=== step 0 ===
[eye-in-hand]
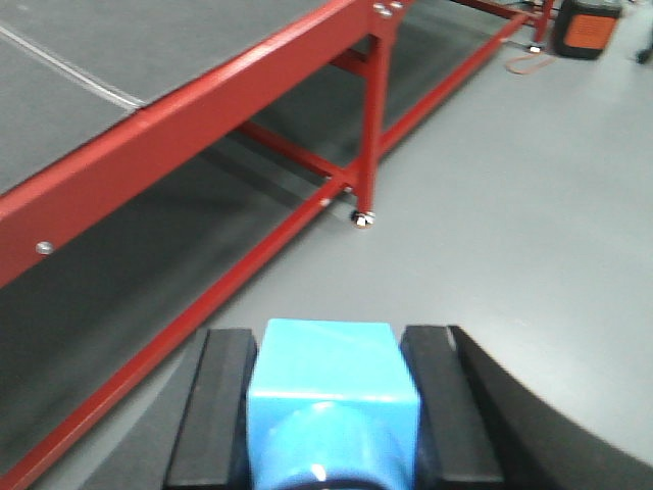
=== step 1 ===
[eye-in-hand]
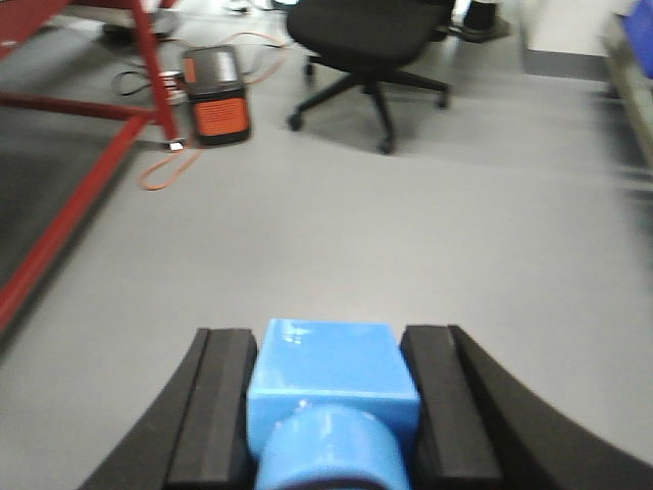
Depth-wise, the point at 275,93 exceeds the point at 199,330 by 2.0 m.
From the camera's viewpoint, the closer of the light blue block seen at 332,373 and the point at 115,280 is the light blue block seen at 332,373.
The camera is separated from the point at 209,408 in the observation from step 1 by 0.1 m.
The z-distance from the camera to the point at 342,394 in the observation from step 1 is 0.1 m.
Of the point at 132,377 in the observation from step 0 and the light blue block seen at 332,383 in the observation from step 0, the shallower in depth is the light blue block seen at 332,383 in the observation from step 0.
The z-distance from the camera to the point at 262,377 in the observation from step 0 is 0.1 m.
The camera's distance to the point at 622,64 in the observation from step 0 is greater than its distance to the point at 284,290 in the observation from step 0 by 0.8 m.
